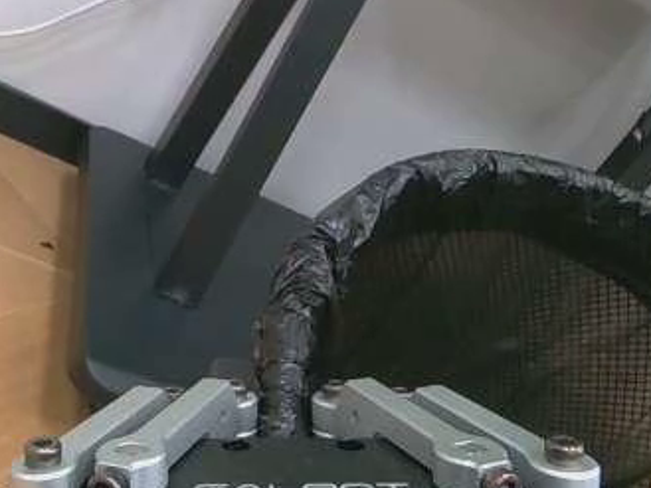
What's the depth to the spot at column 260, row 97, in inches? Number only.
25.8

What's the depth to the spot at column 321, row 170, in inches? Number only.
41.5

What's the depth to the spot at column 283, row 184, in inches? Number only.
41.4

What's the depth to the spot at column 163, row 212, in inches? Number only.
32.1

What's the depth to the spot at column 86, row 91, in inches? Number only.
36.3

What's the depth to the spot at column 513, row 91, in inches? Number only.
41.4

